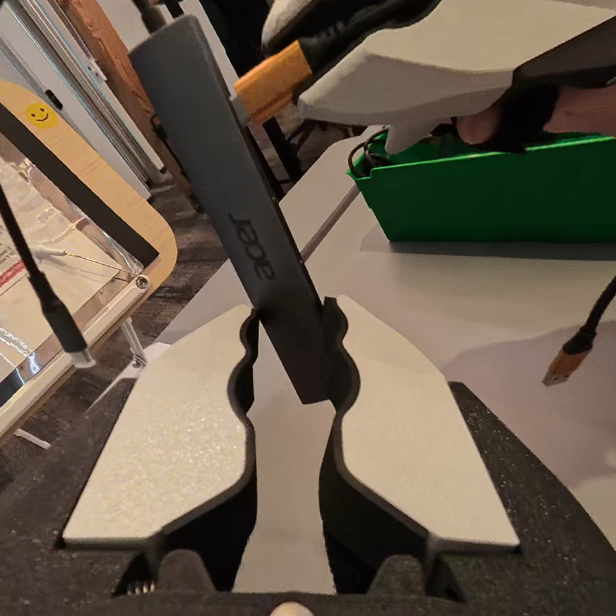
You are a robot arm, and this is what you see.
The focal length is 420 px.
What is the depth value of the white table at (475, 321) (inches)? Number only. 14.9
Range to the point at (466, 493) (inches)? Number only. 2.7
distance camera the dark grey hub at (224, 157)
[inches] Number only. 4.4
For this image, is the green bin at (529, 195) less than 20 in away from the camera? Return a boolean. True
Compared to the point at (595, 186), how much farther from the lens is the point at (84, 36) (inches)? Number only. 88.0
